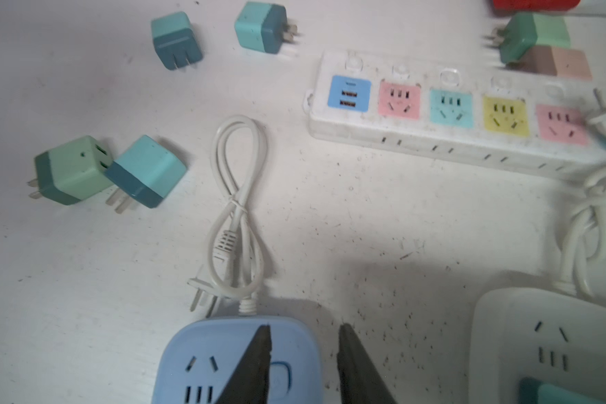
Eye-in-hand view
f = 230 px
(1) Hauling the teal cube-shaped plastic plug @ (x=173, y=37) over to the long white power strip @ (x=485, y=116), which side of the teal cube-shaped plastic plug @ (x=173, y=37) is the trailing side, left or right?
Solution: left
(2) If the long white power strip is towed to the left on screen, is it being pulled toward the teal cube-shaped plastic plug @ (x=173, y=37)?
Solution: yes
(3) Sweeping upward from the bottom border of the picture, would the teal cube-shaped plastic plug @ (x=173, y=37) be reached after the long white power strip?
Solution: yes
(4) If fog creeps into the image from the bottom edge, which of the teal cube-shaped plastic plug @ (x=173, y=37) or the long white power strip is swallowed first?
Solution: the long white power strip
